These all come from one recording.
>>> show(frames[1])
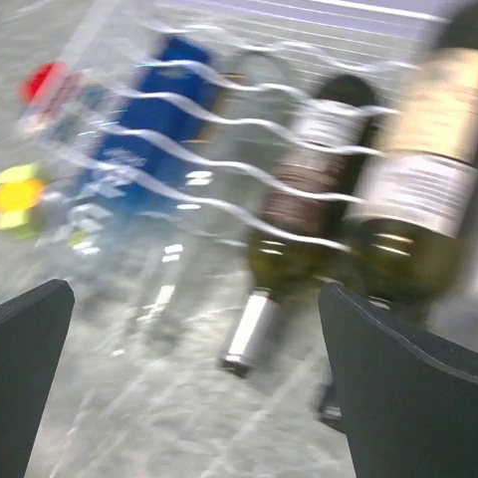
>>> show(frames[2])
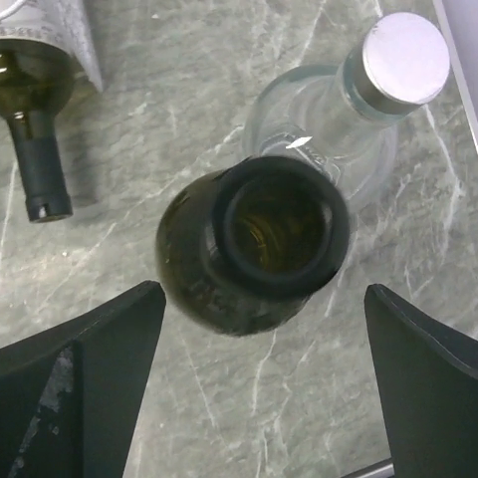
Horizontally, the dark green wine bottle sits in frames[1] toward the right.
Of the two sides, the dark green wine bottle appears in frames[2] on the left.
